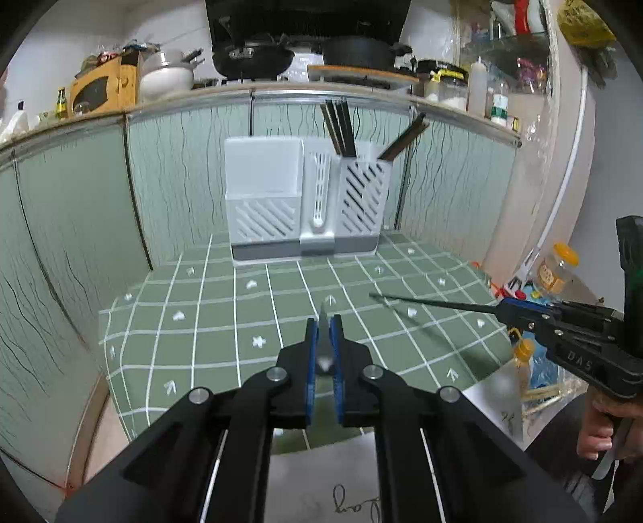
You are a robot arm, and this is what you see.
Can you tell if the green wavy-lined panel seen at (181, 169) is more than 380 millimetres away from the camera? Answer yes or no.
yes

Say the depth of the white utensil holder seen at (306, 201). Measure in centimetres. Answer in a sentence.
Measured from the camera, the white utensil holder seen at (306, 201) is 34.0 centimetres away.

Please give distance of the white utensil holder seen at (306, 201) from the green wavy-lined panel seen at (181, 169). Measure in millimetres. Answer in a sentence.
The estimated distance from the green wavy-lined panel seen at (181, 169) to the white utensil holder seen at (306, 201) is 539 millimetres.

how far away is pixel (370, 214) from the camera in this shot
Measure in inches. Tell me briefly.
The z-distance from the camera to pixel (370, 214) is 14.6 inches.

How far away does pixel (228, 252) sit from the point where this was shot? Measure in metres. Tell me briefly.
The z-distance from the camera to pixel (228, 252) is 0.397 metres.

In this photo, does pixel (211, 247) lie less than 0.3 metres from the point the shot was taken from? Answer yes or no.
no

